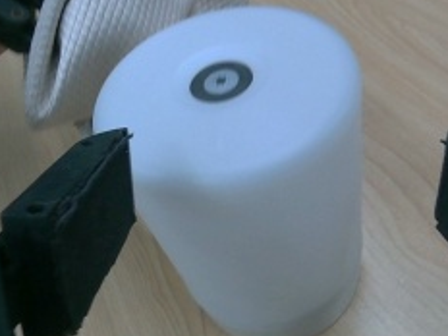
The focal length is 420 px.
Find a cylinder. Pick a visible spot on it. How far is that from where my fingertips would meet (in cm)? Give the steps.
Where the fingertips would meet: at (281, 157), depth ~ 11.2 cm
Cylinder: at (246, 184), depth ~ 10.8 cm
Forward = object depth - fingertip depth = 10.8 - 11.2 = -0.4 cm
Right of the fingertips ~ -0.9 cm
Down from the fingertips ~ 0.7 cm
Distance = sqrt(forward**2 + right**2 + down**2) = sqrt((-0.4)**2 + (-0.9)**2 + 0.7**2) = 1.2 cm
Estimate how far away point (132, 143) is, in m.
0.117
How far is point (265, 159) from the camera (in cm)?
10.7
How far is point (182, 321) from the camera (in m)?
0.199
